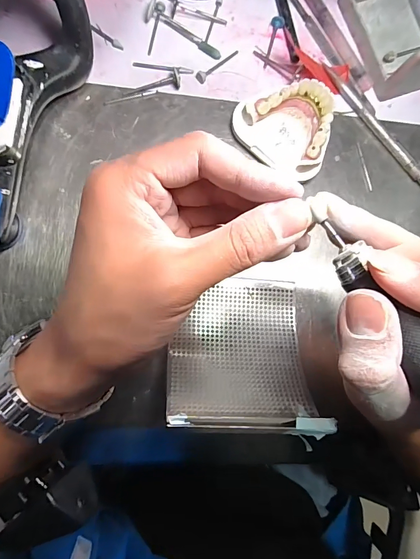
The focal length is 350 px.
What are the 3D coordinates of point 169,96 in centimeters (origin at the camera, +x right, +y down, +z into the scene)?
(-3.4, -15.0, 28.7)

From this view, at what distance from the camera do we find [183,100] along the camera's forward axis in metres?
0.289

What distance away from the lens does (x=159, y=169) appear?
0.141 m

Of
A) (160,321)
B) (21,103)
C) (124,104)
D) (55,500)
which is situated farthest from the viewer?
(124,104)

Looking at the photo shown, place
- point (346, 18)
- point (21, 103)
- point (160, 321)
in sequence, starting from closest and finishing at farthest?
point (160, 321) < point (21, 103) < point (346, 18)

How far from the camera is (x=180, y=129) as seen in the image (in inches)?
11.17

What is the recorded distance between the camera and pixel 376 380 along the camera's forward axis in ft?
0.414

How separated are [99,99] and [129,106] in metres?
0.024

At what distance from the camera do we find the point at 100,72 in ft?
0.924

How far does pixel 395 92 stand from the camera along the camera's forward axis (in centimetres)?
30.0

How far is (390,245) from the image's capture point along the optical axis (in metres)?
0.150

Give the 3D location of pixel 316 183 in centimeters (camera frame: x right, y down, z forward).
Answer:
(9.0, -8.2, 29.7)

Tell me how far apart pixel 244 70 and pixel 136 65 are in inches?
3.55

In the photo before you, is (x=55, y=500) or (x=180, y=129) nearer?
(x=55, y=500)

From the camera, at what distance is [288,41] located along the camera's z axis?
0.305m

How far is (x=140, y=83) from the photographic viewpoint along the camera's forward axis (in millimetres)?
284

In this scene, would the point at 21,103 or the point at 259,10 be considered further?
the point at 259,10

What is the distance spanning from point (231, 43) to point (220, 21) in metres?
0.020

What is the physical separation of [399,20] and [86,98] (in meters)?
0.282

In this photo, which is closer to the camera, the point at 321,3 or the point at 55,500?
the point at 55,500

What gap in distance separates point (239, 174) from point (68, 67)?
20.3cm

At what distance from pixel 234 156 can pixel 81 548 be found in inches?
17.33

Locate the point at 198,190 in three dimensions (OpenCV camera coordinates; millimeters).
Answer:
(-5, -42, 162)
